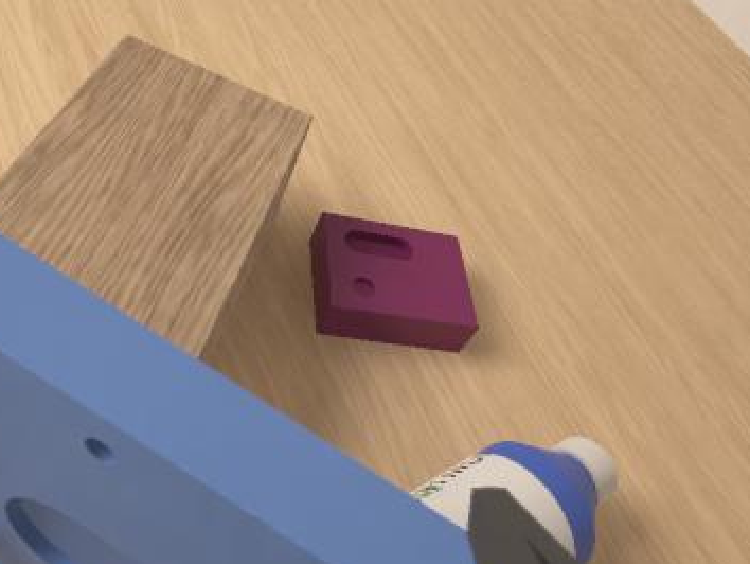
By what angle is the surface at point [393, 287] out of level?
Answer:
0 degrees
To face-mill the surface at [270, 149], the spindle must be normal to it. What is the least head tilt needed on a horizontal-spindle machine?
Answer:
90 degrees
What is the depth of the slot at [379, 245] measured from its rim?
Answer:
6 millimetres
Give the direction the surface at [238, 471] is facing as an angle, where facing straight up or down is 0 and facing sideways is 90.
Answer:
0 degrees
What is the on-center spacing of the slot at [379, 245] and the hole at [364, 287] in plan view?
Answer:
32 millimetres
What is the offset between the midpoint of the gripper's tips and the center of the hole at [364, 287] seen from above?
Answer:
220 millimetres
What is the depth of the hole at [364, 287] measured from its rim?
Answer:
3 millimetres
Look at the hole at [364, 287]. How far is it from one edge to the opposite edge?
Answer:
12 millimetres
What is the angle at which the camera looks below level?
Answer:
44 degrees
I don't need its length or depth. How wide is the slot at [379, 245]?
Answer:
16 millimetres
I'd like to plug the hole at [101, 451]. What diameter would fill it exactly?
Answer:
8 millimetres
